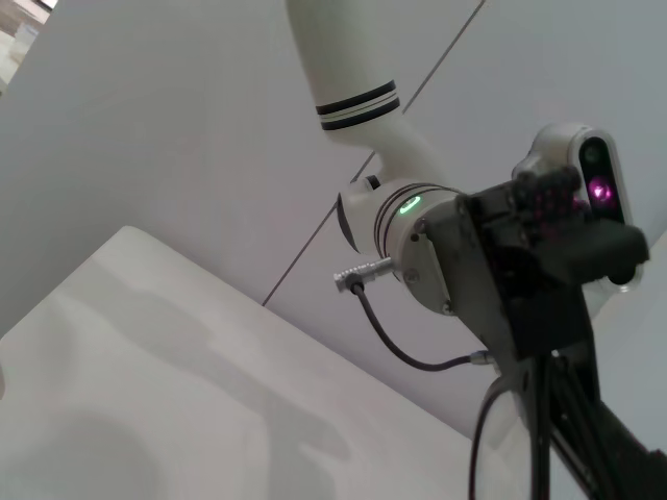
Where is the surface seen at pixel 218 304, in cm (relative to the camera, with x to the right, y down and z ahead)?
(-12.5, 5.4, 64.7)

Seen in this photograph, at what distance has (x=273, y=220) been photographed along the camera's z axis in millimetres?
711

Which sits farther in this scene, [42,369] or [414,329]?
[414,329]

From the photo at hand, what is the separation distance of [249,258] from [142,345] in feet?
0.81

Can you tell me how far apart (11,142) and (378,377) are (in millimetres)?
491

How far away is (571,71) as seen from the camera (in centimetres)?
69.4

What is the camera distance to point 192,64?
65.5 centimetres

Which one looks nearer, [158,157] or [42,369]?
[42,369]

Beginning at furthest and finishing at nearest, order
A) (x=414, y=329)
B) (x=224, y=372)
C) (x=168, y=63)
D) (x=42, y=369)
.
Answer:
(x=414, y=329)
(x=168, y=63)
(x=224, y=372)
(x=42, y=369)

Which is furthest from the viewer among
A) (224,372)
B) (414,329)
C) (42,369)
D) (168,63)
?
(414,329)

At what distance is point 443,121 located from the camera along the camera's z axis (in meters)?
0.70

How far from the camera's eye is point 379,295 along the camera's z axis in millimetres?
754

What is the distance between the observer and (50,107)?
2.154ft

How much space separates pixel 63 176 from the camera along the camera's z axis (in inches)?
26.69

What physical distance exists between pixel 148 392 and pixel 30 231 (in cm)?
34.4

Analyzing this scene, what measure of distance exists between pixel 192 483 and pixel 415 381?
1.472 feet

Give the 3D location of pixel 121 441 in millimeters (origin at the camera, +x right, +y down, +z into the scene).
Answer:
(-132, 114, 383)

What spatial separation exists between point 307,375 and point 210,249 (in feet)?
0.62

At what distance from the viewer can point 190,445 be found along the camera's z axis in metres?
0.42

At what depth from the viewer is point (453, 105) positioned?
692 millimetres

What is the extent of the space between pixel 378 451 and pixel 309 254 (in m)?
0.24

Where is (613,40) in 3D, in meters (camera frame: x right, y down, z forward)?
(0.294, -0.229, 0.688)
